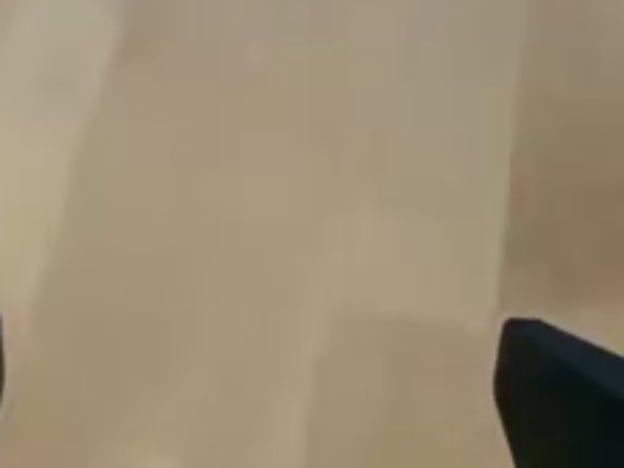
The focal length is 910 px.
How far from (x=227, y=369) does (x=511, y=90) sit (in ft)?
0.426

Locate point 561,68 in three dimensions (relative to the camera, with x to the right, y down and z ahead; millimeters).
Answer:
(79, -54, 309)

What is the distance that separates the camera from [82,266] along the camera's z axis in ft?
0.946

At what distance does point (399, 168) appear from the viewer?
297 millimetres

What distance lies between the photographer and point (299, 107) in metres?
0.309

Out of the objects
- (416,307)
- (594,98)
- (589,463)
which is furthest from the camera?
(594,98)

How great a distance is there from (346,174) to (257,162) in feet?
0.097

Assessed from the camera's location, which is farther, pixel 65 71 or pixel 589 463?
pixel 65 71

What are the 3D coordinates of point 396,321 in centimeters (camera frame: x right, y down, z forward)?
(2.4, 2.6, 27.6)

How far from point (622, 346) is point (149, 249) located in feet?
0.465

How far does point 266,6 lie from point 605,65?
0.116m

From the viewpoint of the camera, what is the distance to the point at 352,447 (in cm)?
26.1

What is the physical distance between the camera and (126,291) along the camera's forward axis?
0.931 ft

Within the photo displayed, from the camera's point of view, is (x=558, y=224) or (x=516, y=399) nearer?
(x=516, y=399)

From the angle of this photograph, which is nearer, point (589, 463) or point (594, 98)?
point (589, 463)

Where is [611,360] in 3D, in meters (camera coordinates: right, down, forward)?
(0.029, 0.013, 0.097)

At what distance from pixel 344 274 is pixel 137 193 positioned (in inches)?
2.91

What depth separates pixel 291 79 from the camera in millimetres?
314

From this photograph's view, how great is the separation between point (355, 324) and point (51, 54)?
0.499 ft

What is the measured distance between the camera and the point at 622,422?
0.284ft

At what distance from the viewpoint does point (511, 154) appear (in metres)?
0.296

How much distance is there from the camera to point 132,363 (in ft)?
0.899

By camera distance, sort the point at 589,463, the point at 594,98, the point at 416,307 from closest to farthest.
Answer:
the point at 589,463
the point at 416,307
the point at 594,98
